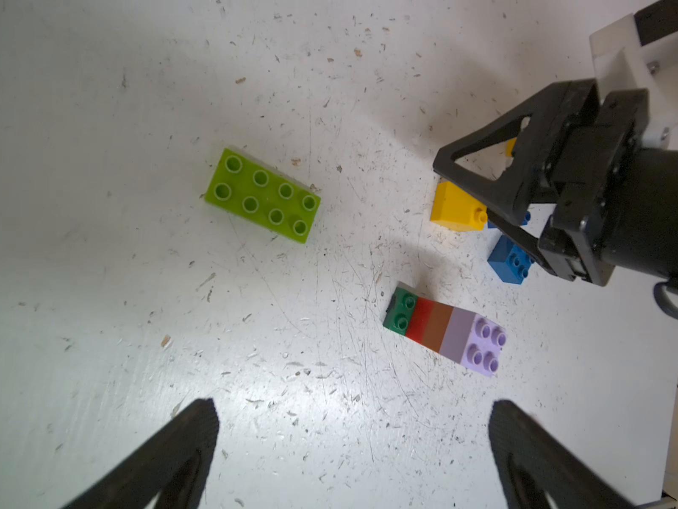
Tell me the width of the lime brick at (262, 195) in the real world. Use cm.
Maybe 3.1 cm.

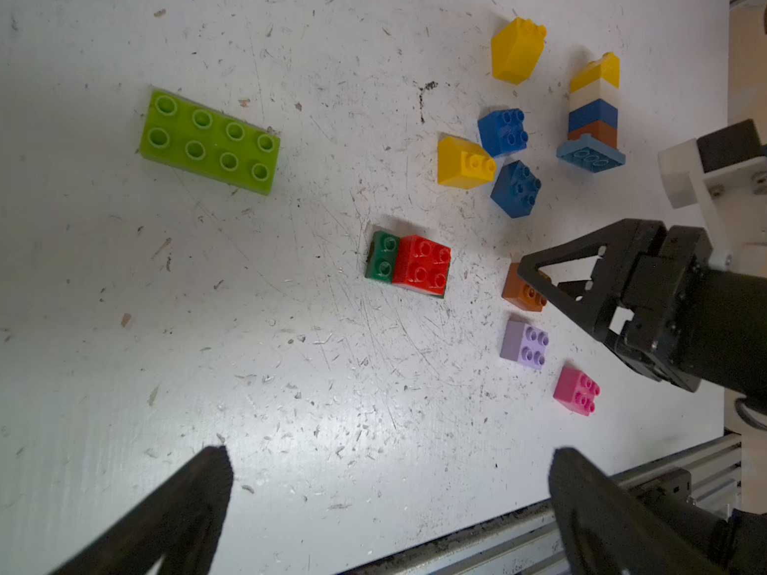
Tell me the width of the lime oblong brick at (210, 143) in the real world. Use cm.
Maybe 3.4 cm.

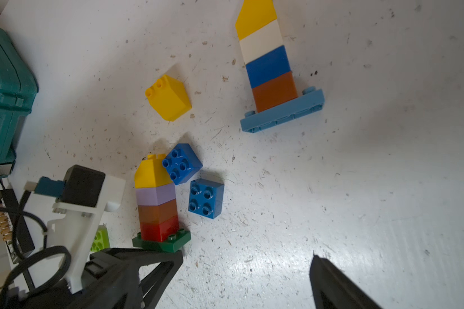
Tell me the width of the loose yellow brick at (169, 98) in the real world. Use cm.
Maybe 4.1 cm.

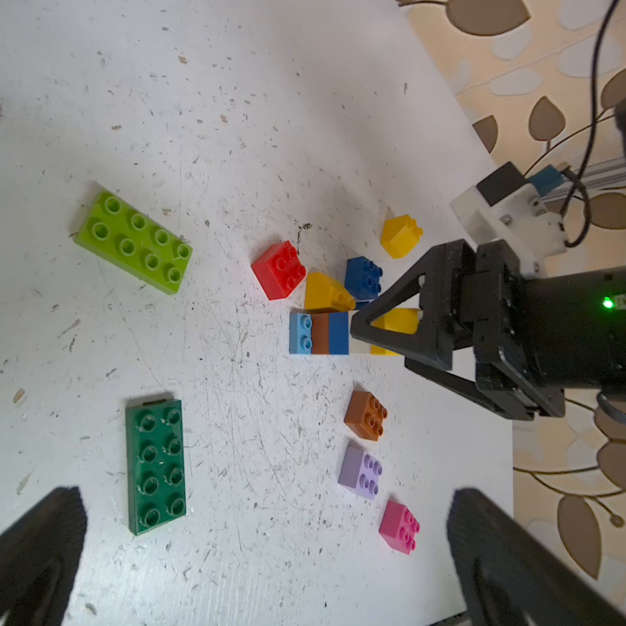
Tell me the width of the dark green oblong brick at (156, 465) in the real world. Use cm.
Maybe 3.2 cm.

